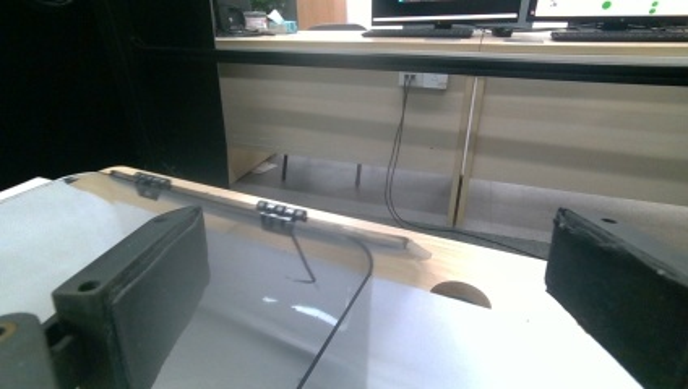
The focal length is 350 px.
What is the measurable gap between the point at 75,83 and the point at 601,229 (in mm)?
1567

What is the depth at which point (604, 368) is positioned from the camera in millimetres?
207

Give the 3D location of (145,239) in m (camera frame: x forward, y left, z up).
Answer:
(0.073, 0.041, -0.009)

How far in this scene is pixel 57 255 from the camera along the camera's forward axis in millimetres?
320

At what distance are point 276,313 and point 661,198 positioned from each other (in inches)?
55.84

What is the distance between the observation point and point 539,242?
1.43 m

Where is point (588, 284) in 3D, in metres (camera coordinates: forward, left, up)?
(0.073, -0.051, -0.019)

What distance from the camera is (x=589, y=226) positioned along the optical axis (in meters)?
0.07

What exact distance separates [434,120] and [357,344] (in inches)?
46.58

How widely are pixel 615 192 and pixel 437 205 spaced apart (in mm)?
679

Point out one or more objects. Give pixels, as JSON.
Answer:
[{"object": "clear box", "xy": [284, 295]}]

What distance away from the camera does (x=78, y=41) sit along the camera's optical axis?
1204 mm

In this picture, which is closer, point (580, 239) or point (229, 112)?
point (580, 239)

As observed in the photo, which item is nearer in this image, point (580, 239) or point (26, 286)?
point (580, 239)

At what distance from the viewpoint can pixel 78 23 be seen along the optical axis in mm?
1196

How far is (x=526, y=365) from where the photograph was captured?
0.21m

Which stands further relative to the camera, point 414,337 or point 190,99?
point 190,99

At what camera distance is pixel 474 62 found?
0.85 m
